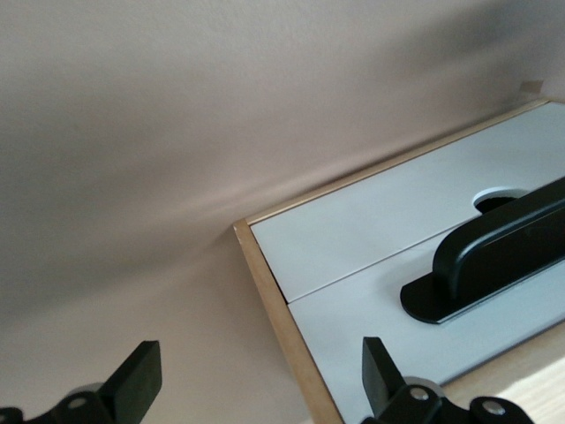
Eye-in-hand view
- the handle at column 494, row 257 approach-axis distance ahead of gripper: 4.2cm
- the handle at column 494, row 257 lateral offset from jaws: right: 13.5cm
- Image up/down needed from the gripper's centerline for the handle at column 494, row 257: up
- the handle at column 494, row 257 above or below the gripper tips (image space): above
